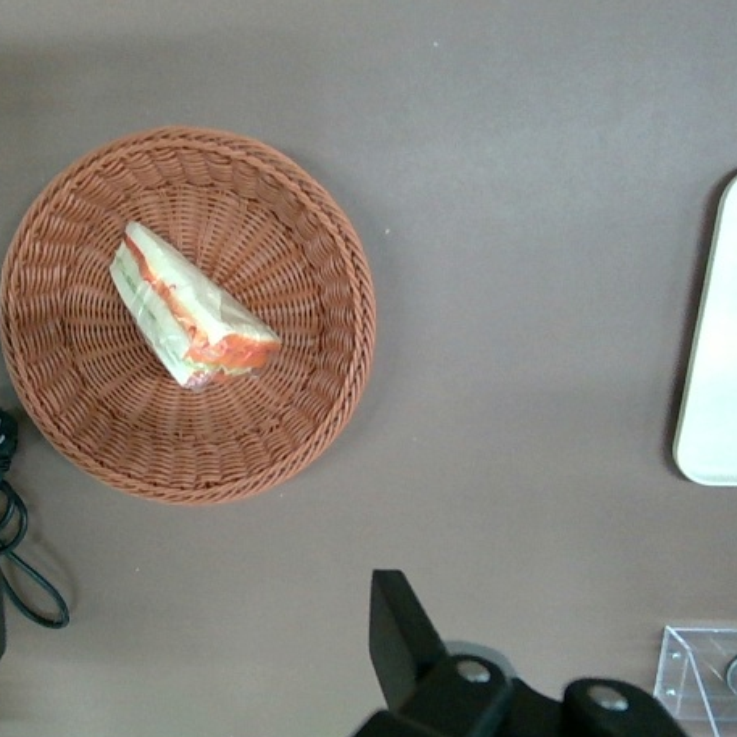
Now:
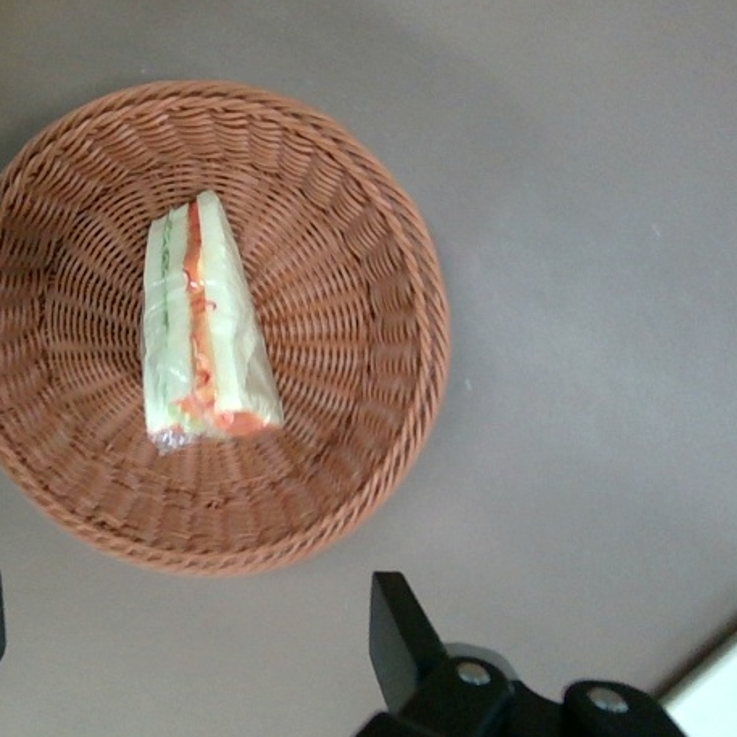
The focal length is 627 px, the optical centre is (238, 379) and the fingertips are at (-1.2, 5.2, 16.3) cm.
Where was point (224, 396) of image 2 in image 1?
[211, 332]
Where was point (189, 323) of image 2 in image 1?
[165, 305]
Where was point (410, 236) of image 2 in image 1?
[269, 161]
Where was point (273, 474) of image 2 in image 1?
[299, 380]
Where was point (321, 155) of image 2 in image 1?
[181, 151]
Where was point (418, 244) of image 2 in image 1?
[277, 162]
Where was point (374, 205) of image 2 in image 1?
[234, 158]
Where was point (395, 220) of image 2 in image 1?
[252, 158]
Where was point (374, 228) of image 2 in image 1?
[245, 172]
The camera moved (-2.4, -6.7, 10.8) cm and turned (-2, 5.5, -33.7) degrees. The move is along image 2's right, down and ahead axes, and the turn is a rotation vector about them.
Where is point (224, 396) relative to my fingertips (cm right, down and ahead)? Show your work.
Same point in image 1: (211, 332)
Lens distortion: small
With the camera's turn undone = (211, 332) rotated by (2, -5.5, 33.7) degrees = (191, 286)
Disparity in y = 286 - 396 = -110 px
Pixels from centre = 286 - 379 = -93 px
Depth = (focal length × move down - pixels from centre × move ahead) / disparity = (627 × (-6.7) - (-93) × 10.8) / (-110) = (-4200.9 - (-1004.4)) / (-110) = -3196.5 / (-110) = 29.1 cm
Right of the camera = (x - centre x) × depth / focal length = (224 - 238) × 29.1 / 627 = -0.6 cm
Down from the camera = (y - centre y) × depth / focal length = (396 - 379) × 29.1 / 627 = 0.8 cm
From the fingertips = (right, down, depth) - fingertips = (-0.6, 0.8, 29.1) - (-1.2, 5.2, 16.3) = (0.6, -4.4, 12.8) cm
Between the fingers? no
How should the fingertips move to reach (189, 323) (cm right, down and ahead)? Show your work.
Same point in image 1: (165, 305)
Lens distortion: small
With the camera's turn undone = (165, 305) rotated by (2, -5.5, 33.7) degrees = (167, 237)
Disparity in y = 237 - 323 = -86 px
Pixels from centre = 237 - 379 = -142 px
Depth = (focal length × move down - pixels from centre × move ahead) / disparity = (627 × (-6.7) - (-142) × 10.8) / (-86) = (-4200.9 - (-1533.6)) / (-86) = -2667.3 / (-86) = 31.0 cm
Right of the camera = (x - centre x) × depth / focal length = (189 - 238) × 31.0 / 627 = -2.4 cm
Down from the camera = (y - centre y) × depth / focal length = (323 - 379) × 31.0 / 627 = -2.8 cm
From the fingertips = (right, down, depth) - fingertips = (-2.4, -2.8, 31.0) - (-1.2, 5.2, 16.3) = (-1.2, -8.0, 14.7) cm
Between the fingers? no
